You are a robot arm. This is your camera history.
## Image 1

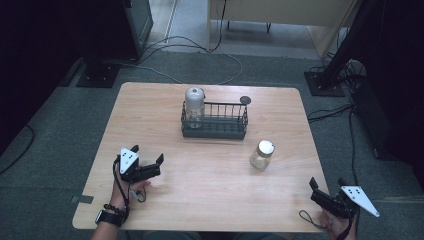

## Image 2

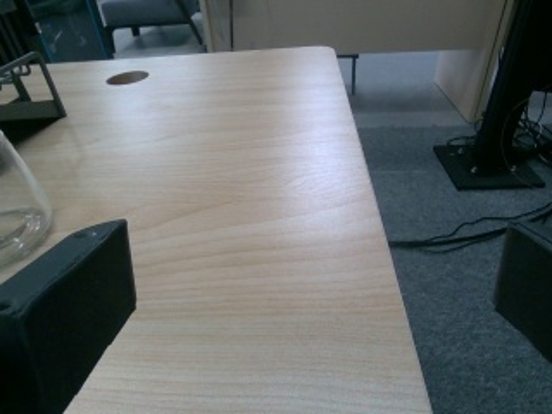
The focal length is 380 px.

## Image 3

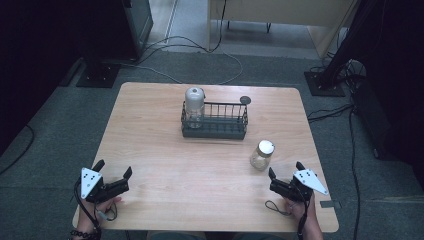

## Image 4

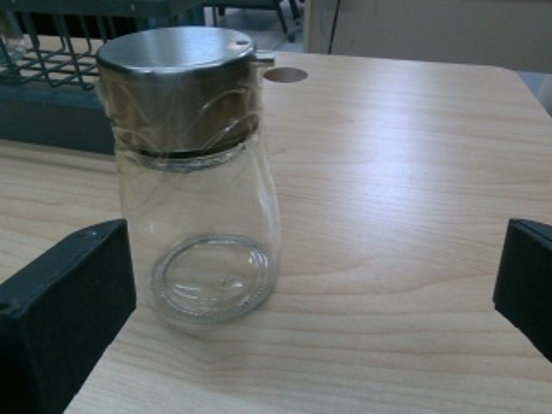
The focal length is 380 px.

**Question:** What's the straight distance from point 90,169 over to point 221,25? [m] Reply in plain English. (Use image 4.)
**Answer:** A string stretched from point 90,169 to point 221,25 would measure 3.381 metres.

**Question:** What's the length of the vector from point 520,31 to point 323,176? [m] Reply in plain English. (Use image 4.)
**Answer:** From point 520,31 to point 323,176 it is 1.490 metres.

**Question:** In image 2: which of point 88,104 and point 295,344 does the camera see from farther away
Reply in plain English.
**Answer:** Out of point 88,104 and point 295,344, the one further from the camera is point 88,104.

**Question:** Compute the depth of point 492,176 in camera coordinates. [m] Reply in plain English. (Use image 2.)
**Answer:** Point 492,176 sits 1.300 metres from the camera.

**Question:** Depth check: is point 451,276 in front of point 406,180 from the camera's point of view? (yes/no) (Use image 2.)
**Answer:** Yes.

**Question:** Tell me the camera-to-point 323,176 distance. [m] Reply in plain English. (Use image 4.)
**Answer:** Point 323,176 is at a depth of 0.250 metres.

